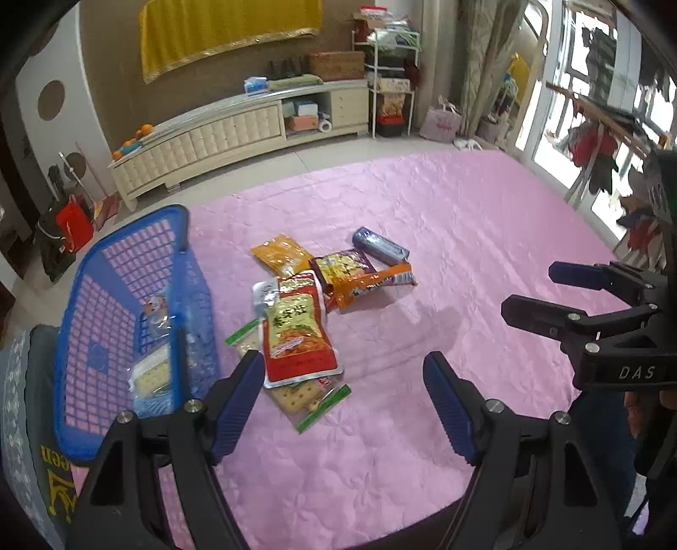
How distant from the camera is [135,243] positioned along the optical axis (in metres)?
0.237

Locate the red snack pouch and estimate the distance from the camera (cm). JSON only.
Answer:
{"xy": [295, 334], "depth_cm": 25.5}

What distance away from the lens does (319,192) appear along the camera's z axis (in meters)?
0.438

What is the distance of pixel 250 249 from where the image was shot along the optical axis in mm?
358

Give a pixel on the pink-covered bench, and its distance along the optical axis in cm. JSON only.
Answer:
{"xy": [466, 237], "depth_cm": 36.9}

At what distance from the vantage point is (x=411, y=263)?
33.8cm

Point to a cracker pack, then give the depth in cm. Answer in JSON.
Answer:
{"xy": [304, 397], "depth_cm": 22.4}

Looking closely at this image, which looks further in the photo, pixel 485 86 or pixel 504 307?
pixel 485 86

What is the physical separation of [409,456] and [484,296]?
0.217 meters

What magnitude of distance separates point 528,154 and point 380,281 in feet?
6.359

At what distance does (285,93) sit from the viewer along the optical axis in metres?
1.155

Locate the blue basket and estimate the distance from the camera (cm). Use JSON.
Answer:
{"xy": [126, 270], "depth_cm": 25.1}

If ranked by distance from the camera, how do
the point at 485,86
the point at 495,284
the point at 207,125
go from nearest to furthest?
the point at 495,284 → the point at 207,125 → the point at 485,86

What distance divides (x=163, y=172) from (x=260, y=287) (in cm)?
147.3

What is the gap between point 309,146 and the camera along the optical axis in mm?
1488

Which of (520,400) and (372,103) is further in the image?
(372,103)

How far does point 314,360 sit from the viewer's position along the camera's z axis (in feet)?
0.795

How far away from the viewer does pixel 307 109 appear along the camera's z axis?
4.281ft

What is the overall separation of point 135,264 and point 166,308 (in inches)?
3.05

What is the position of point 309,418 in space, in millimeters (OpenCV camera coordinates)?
(-32, 127, 220)

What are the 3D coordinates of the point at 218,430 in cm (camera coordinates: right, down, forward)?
(-3.8, 4.5, 6.3)
